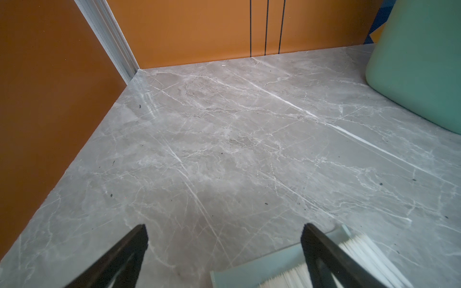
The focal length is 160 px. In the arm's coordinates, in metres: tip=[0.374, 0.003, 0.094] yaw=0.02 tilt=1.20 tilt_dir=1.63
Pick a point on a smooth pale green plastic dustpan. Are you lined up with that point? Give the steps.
Smooth pale green plastic dustpan: at (413, 68)
Spot straight below the gripper: (233, 259)
Error right in the image ≈ 0.250 m
Error up in the image ≈ 0.178 m
Image right, in the arm's axes = (cos(yaw), sin(yaw)) = (cos(0.02), sin(0.02)) = (1.000, 0.020)
Image up, in the arm's axes = (-sin(yaw), cos(yaw)) = (-0.020, 1.000)
Move = error right * image right + error up * image up = 0.250 * (1.000, 0.020) + 0.178 * (-0.020, 1.000) = (0.246, 0.183) m
Goal = tip + move = (0.374, 0.003) + (0.246, 0.183) = (0.620, 0.186) m
Distance to move = sqrt(0.246^2 + 0.183^2) = 0.307 m
Lined up (within 0.02 m)? 0.307 >= 0.02, so no
